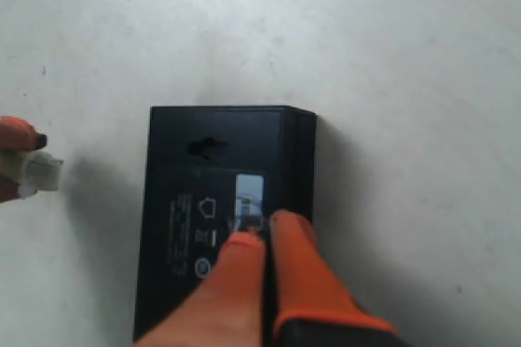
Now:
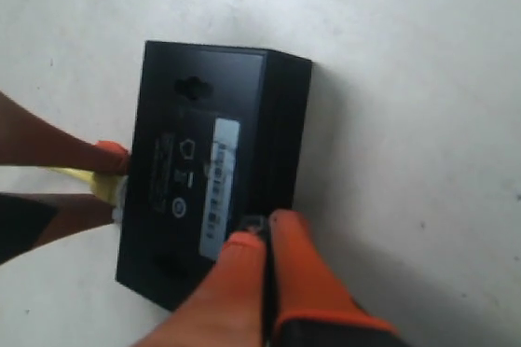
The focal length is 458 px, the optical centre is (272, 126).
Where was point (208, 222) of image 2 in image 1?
hidden
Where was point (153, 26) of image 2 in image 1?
[156, 63]
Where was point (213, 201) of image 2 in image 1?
hidden
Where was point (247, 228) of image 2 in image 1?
on the gripper
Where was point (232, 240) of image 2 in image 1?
on the gripper
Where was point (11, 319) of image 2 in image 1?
out of view
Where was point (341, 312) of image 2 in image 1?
on the gripper
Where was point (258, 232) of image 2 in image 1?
on the gripper
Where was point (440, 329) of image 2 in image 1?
out of view
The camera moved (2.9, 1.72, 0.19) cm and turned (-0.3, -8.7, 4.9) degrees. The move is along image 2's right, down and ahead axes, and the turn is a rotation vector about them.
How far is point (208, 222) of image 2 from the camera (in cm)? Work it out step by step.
In image 1: hidden, so can't triangulate
Depth: about 13.0 cm
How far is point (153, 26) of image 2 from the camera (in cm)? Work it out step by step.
In image 1: (156, 63)
Lens distortion: small
With the camera's turn undone = (156, 63) rotated by (0.3, 8.7, -4.9) degrees = (223, 69)
Disparity in x = 223 - 153 = 70 px
Pixels from centre = 223 - 272 = -49 px
Depth = (focal length * move right - pixels from centre * move ahead) / disparity = (458 * 2.9 - (-49) * 0.19) / 70 = (1328.2 - (-9.31)) / 70 = 1337.51 / 70 = 19.1 cm
